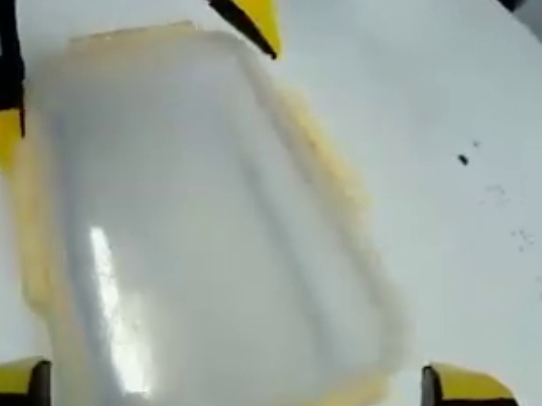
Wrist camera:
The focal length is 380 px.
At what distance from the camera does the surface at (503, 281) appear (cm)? 23.7 centimeters
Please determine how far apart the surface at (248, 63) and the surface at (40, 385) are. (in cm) 25.6 centimeters
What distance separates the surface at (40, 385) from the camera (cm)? 8.4 centimeters
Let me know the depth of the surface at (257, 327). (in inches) 6.9 inches
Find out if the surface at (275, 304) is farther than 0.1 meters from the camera yep
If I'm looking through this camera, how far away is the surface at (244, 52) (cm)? 28.6 centimeters
